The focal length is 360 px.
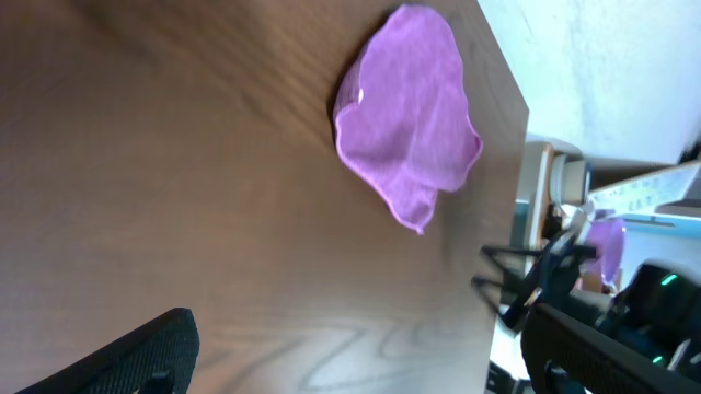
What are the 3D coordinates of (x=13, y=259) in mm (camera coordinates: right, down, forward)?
(-163, 30, 169)

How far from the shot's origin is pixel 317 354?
1.174ft

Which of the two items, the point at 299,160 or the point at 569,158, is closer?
the point at 299,160

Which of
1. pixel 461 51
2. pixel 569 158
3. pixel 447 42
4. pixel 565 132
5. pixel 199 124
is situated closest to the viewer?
pixel 199 124

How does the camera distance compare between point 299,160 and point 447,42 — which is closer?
point 299,160

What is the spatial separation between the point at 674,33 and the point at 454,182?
0.520 meters

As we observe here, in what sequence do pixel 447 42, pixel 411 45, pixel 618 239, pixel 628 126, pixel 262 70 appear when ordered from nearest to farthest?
pixel 262 70
pixel 411 45
pixel 447 42
pixel 628 126
pixel 618 239

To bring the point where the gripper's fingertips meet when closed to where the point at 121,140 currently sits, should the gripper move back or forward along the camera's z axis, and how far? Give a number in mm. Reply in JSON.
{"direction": "forward", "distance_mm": 103}

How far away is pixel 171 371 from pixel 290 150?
22.9cm

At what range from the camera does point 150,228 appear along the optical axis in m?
0.217

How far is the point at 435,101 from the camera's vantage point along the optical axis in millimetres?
489

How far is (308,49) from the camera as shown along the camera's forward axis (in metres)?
0.302

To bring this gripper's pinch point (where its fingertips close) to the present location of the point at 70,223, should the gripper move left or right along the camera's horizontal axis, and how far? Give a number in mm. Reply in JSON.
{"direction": "left", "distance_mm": 147}

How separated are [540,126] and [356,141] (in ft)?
3.003

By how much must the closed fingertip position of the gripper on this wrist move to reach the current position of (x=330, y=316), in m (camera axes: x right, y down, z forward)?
(-0.023, 0.089, 0.272)

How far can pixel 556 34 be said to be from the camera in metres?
0.678

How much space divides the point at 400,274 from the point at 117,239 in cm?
34.6

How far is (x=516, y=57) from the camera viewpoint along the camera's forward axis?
0.762m

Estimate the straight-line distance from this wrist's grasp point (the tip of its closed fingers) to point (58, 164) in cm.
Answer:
17.7

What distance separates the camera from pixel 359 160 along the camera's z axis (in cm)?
35.6

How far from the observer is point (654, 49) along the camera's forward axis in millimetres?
686

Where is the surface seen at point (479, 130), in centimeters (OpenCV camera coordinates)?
(23.3, -12.5, 65.8)

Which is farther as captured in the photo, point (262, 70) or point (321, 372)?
point (321, 372)

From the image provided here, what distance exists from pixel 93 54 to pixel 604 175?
1.624 m

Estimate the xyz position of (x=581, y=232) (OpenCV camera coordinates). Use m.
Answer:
(0.770, 0.117, 1.194)

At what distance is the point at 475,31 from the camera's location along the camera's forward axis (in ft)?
1.945

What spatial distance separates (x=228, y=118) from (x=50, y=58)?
3.92 inches
